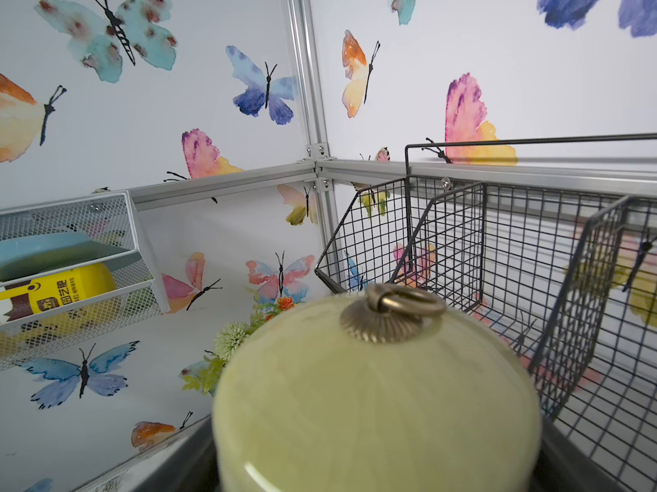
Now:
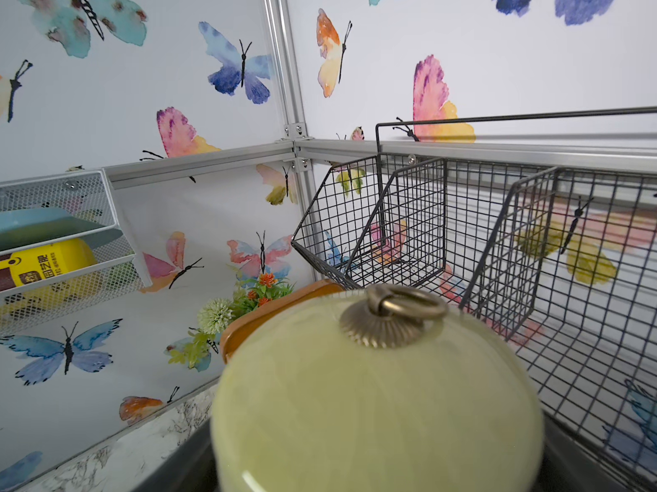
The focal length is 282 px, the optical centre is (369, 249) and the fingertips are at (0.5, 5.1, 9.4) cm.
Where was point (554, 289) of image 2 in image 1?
[622, 335]
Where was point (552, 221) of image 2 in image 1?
[620, 257]
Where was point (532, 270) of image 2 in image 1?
[591, 311]
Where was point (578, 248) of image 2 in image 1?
[655, 290]
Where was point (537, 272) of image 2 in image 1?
[599, 314]
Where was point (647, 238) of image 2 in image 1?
out of view
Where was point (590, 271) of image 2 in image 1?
out of view
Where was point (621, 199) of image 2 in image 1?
out of view
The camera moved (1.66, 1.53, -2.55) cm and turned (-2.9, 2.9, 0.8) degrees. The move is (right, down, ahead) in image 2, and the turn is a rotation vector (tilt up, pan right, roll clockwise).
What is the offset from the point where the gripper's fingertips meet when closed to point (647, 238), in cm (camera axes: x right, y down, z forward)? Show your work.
Same point in image 1: out of view, so can't triangulate
Depth: about 22.0 cm
Right of the camera = (x - centre x) * depth / focal length = (647 - 369) * 22.0 / 282 = 21.7 cm
Down from the camera = (y - centre y) * depth / focal length = (238 - 249) * 22.0 / 282 = -0.9 cm
From the fingertips = (right, down, depth) - fingertips = (21.7, -0.9, 22.0) - (0.5, 5.1, 9.4) = (21.2, -6.0, 12.6) cm
Is that point where the fingertips would close? no
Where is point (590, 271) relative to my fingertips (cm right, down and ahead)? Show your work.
Same point in image 1: out of view, so can't triangulate
Depth: about 25.6 cm
Right of the camera = (x - centre x) * depth / focal length = (590 - 369) * 25.6 / 282 = 20.1 cm
Down from the camera = (y - centre y) * depth / focal length = (271 - 249) * 25.6 / 282 = 2.0 cm
From the fingertips = (right, down, depth) - fingertips = (20.1, 2.0, 25.6) - (0.5, 5.1, 9.4) = (19.6, -3.1, 16.2) cm
Is that point where the fingertips would close? no
